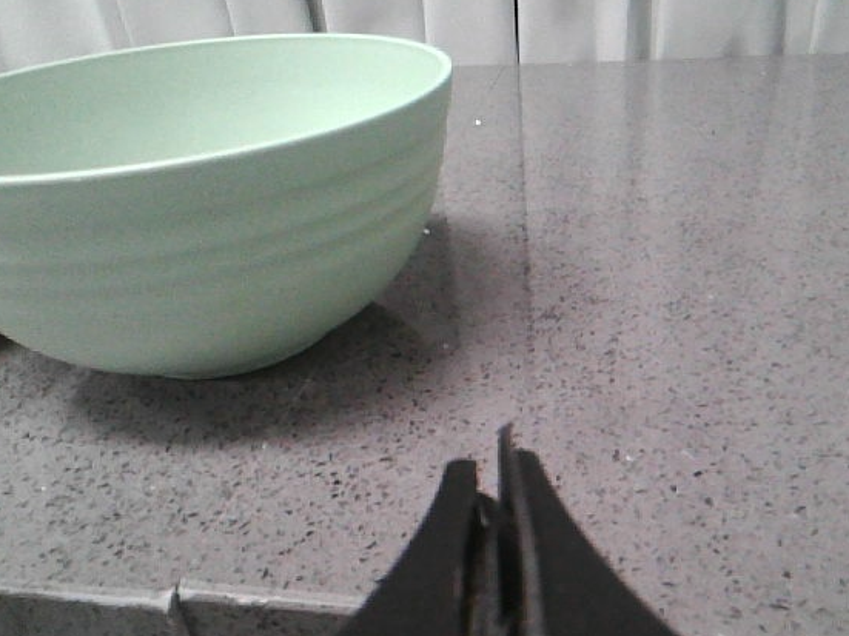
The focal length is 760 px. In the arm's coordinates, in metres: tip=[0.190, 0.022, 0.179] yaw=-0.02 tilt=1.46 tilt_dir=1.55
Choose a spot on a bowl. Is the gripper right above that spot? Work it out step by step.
Bowl: pixel (205, 200)
Spot straight below the gripper: below the picture
Error right in the picture ≈ -0.073 m
Error up in the picture ≈ 0.100 m
Picture right, in the arm's axes = (cos(yaw), sin(yaw)) = (cos(-0.02), sin(-0.02)) = (1.000, -0.020)
Picture up, in the arm's axes = (-sin(yaw), cos(yaw)) = (0.020, 1.000)
Move = error right × picture right + error up × picture up = -0.073 × (1.000, -0.020) + 0.100 × (0.020, 1.000) = (-0.071, 0.101) m
Target = tip + move = (0.190, 0.022) + (-0.071, 0.101) = (0.119, 0.123) m
Length of the move = √((-0.071)² + 0.101²) = 0.123 m
Lined up (within 0.02 m)? 0.123 ≥ 0.02, so no
